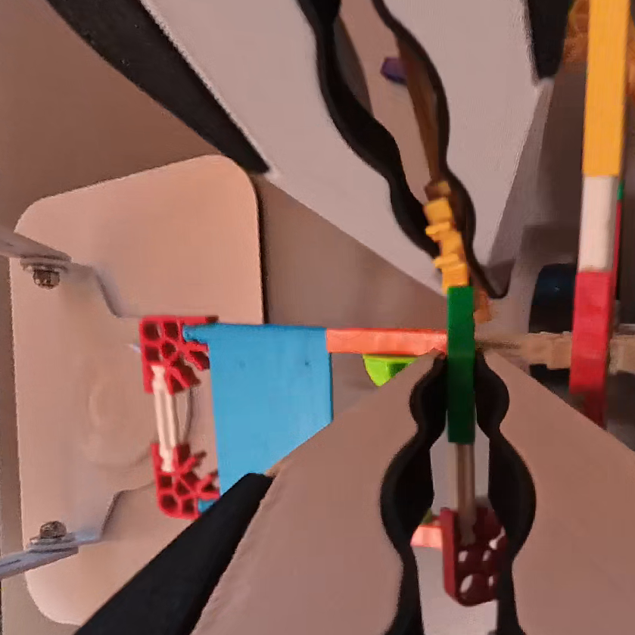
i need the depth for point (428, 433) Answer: 11.9cm
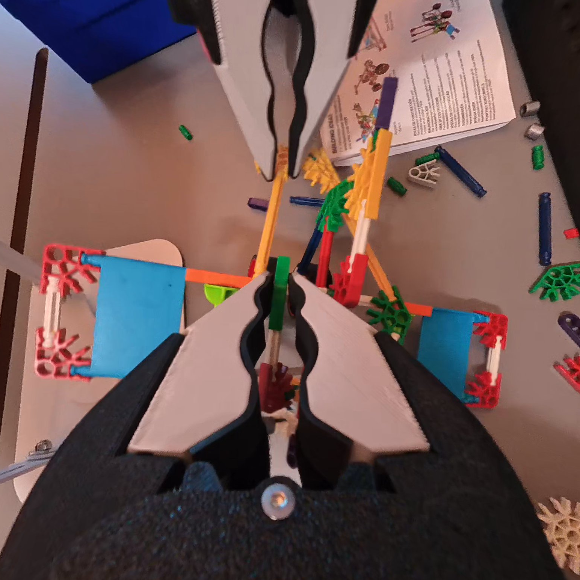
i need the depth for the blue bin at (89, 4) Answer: 30.1cm
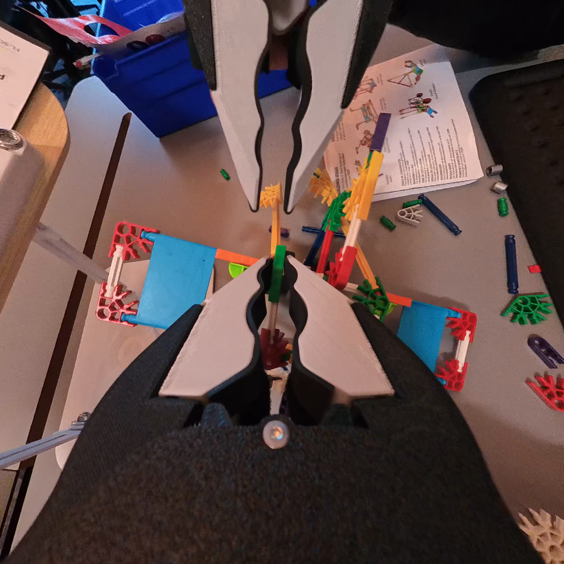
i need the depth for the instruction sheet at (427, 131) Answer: 25.5cm
